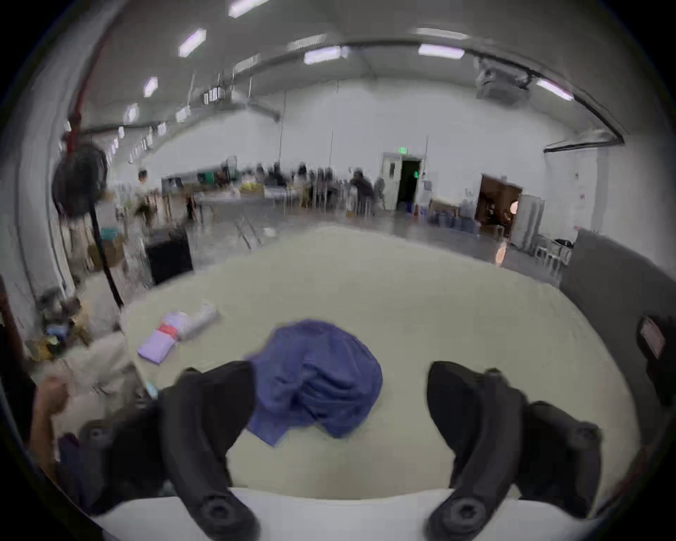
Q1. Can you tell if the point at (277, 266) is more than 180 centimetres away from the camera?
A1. No.

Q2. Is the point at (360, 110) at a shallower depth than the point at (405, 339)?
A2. No.

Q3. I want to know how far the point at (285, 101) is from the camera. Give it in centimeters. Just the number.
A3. 478.4

